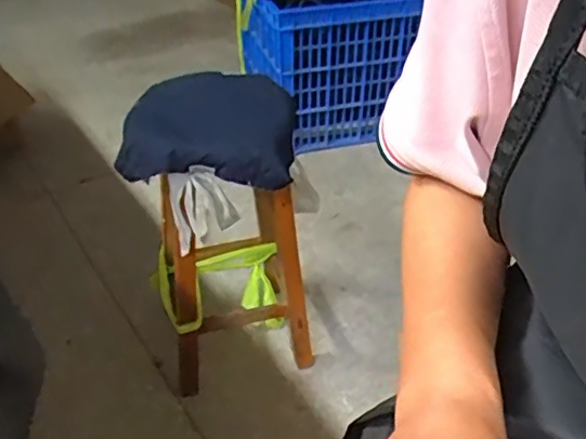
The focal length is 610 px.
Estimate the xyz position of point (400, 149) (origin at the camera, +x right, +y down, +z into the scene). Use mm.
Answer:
(62, -41, 355)

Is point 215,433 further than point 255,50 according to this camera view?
No

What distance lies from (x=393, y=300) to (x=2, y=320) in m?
1.094

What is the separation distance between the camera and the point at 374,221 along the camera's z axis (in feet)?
5.802

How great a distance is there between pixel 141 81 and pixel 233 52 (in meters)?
0.501

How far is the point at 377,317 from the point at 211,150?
75.9 cm

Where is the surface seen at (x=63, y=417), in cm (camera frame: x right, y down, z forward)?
(-46.9, 40.6, 124.5)

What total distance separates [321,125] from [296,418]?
0.991 m

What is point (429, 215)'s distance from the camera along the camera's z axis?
0.361 m

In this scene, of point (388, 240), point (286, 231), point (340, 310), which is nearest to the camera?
point (286, 231)

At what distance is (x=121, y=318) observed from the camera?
5.023ft

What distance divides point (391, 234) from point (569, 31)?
5.058 ft

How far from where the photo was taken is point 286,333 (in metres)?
1.448

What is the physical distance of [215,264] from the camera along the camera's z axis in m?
1.375

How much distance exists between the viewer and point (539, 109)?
0.707 ft

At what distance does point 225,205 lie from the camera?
100.3 cm

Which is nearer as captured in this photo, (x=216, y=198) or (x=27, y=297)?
(x=216, y=198)

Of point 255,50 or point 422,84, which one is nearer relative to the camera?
point 422,84

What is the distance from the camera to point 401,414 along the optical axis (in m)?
0.269

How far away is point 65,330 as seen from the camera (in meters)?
1.448

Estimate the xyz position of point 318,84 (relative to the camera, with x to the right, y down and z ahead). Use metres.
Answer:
(0.078, -0.405, 1.830)

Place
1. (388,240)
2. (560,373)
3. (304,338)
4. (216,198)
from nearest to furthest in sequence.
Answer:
(560,373) < (216,198) < (304,338) < (388,240)

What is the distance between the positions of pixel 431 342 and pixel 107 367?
1.248 metres
